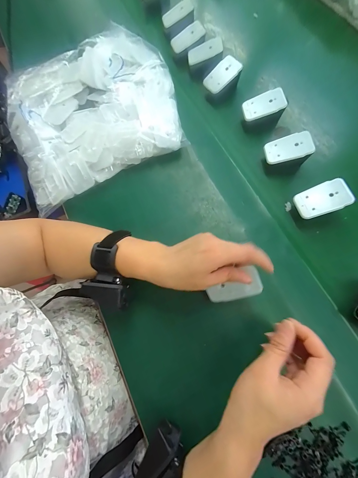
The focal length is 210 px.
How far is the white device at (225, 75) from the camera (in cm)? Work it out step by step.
Opposite edges: (237, 60), (207, 90)
Physical span ≈ 7.7 cm
Apparent span = √((237 - 207)² + (90 - 60)²) = 42 px
Depth = focal length × physical span / apparent span = 210 × 7.7 / 42 = 38.5 cm
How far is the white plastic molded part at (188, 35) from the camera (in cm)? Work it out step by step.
Opposite edges: (172, 49), (203, 26)
Physical span ≈ 8.0 cm
Apparent span = √((203 - 172)² + (49 - 26)²) = 39 px
Depth = focal length × physical span / apparent span = 210 × 8.0 / 39 = 43.1 cm
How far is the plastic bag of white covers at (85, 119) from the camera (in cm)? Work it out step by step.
Opposite edges: (16, 147), (169, 70)
Physical span ≈ 31.5 cm
Apparent span = √((169 - 16)² + (147 - 70)²) = 171 px
Depth = focal length × physical span / apparent span = 210 × 31.5 / 171 = 38.7 cm
